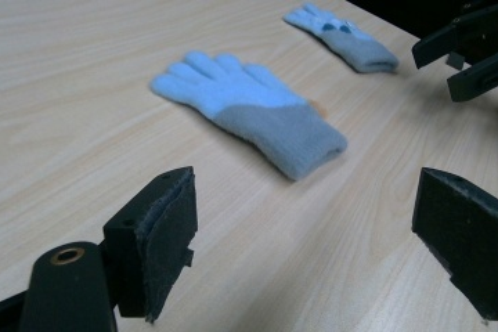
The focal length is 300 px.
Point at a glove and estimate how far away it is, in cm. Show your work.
Position in the image: (240, 96)
Endpoints: (181, 62), (333, 157)
Span in the image = sqrt((333 - 181)**2 + (157 - 62)**2) = 179 px
Real span ~ 13.0 cm
Depth = focal length * real span / span in the image = 300 * 13.0 / 179 = 21.8 cm
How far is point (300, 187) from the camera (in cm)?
17.7
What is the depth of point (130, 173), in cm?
15.5
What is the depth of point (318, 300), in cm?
13.5
